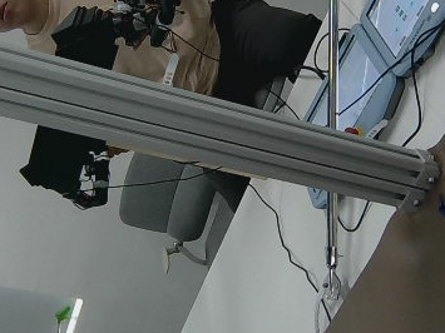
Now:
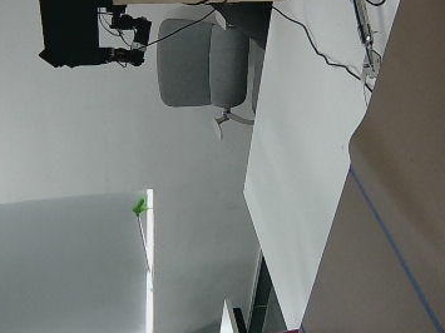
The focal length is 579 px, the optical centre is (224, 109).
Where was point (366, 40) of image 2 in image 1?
[331, 262]
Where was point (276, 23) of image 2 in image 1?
[249, 199]
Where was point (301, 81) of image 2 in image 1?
[261, 264]
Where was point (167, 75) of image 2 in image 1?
[132, 194]
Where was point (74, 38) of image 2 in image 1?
[59, 165]
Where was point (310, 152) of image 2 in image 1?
out of view
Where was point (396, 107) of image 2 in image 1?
out of view
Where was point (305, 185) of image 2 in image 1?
out of view
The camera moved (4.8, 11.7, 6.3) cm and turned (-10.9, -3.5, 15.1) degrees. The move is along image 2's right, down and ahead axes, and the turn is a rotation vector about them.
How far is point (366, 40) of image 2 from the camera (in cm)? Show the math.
Match in image 1: (331, 262)
Lens distortion: small
Corrected for the turn = (331, 262) rotated by (10.9, 3.5, -15.1) degrees = (386, 114)
Disparity in y = 114 - 40 = 74 px
Pixels from centre = 114 - 109 = 5 px
Depth = (focal length · move down - pixels from centre · move ahead) / disparity = (579 · 11.7 - 5 · 6.3) / 74 = (6774.3 - 31.5) / 74 = 6742.8 / 74 = 91.1 cm
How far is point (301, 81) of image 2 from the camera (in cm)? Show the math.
Match in image 1: (261, 264)
Lens distortion: small
Corrected for the turn = (261, 264) rotated by (10.9, 3.5, -15.1) degrees = (319, 133)
Disparity in y = 133 - 81 = 52 px
Pixels from centre = 133 - 109 = 24 px
Depth = (focal length · move down - pixels from centre · move ahead) / disparity = (579 · 11.7 - 24 · 6.3) / 52 = (6774.3 - 151.2) / 52 = 6623.1 / 52 = 127.4 cm
